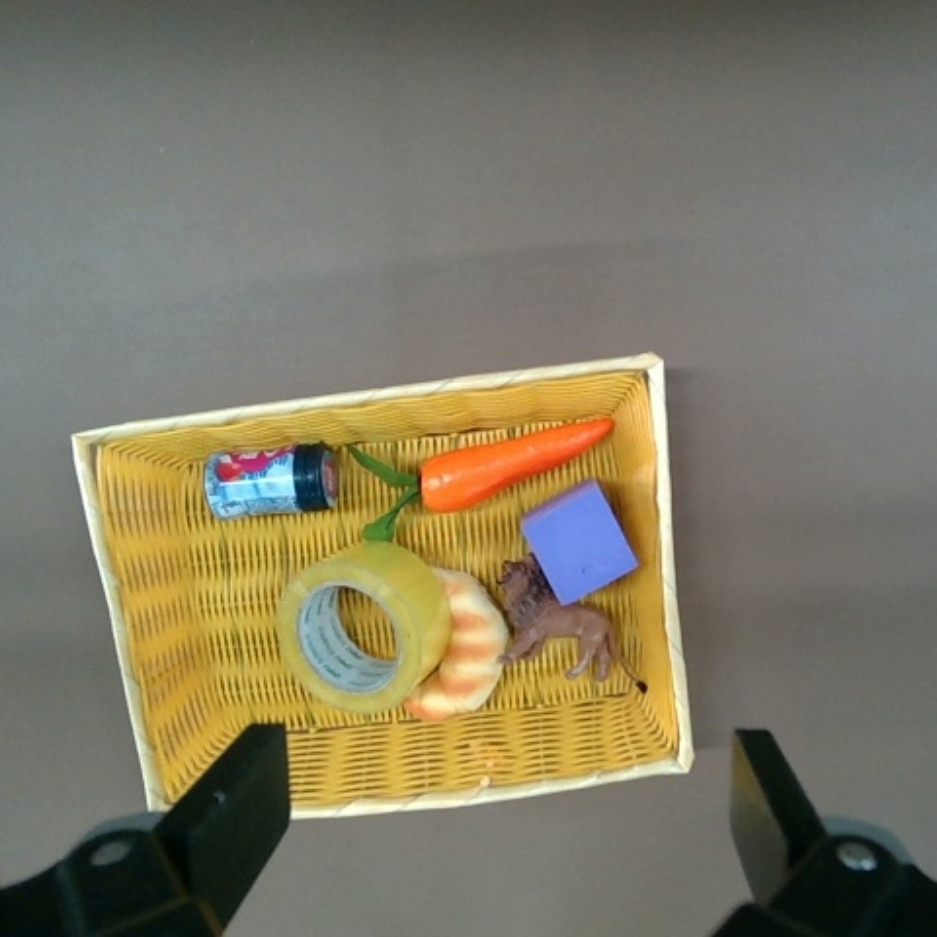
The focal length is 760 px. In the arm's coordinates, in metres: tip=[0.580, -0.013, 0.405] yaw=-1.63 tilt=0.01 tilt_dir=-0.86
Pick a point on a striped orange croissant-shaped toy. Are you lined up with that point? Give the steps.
Striped orange croissant-shaped toy: pixel (459, 668)
Where the gripper would land: (542, 493)
Gap right in the picture: about -0.061 m
Gap up in the picture: about -0.122 m
Picture right, in the arm's axes = (cos(yaw), sin(yaw)) = (cos(-1.63), sin(-1.63)) = (-0.059, -0.998)
Picture up, in the arm's axes = (-sin(yaw), cos(yaw)) = (0.998, -0.059)
Move = gap right * picture right + gap up * picture up = -0.061 * (-0.059, -0.998) + (-0.122) * (0.998, -0.059) = (-0.118, 0.068) m
Target = tip + move = (0.580, -0.013) + (-0.118, 0.068) = (0.462, 0.055) m
Distance to move = sqrt((-0.118)^2 + 0.068^2) = 0.136 m
Lined up (within 0.02 m)? 0.136 >= 0.02, so no
